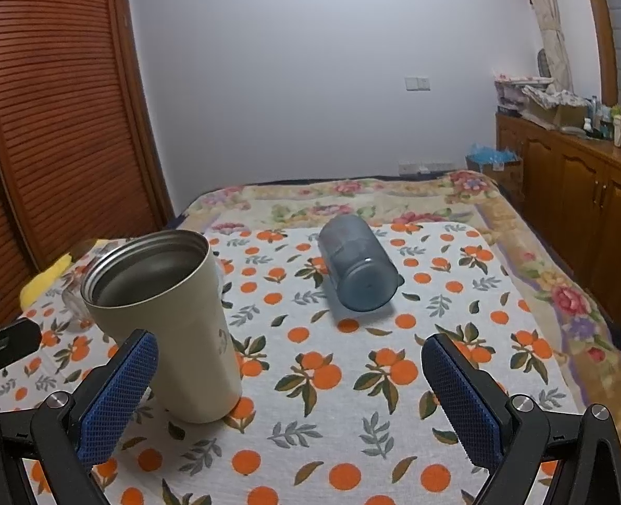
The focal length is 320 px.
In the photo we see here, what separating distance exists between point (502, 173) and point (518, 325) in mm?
1729

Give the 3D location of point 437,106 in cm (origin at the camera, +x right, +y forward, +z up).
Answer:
(89.9, 194.6, 100.1)

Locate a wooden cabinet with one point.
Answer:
(611, 198)

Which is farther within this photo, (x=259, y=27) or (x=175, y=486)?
(x=259, y=27)

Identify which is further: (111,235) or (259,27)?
(259,27)

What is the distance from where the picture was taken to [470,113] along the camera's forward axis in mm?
1933

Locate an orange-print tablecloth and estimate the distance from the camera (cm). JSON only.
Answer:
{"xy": [351, 417], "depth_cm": 21.9}

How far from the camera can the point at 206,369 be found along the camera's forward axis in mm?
191

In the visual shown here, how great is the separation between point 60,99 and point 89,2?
0.482 meters

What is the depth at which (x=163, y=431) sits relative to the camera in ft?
0.692

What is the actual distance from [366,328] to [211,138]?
225.2 cm

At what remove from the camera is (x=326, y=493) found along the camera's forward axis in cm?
16.6

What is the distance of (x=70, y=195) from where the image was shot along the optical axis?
0.843 m

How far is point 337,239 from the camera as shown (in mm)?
337

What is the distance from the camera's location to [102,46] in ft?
2.969

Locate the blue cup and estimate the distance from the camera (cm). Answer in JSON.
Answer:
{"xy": [359, 263], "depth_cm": 29.7}

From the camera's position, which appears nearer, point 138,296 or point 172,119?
point 138,296

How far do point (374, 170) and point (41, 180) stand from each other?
2029mm

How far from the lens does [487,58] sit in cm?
170.2

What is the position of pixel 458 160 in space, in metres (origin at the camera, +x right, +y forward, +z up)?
(1.102, 2.117, 0.666)
